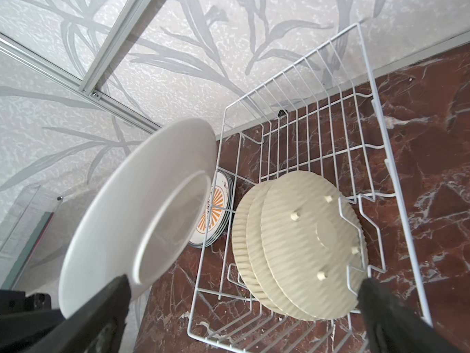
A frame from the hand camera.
The side of the gripper that the woven plate @ (x=309, y=238) is on is the right.
For the fingers to line up with the white plate @ (x=140, y=218), the hand should shift 7.2 cm to the left.
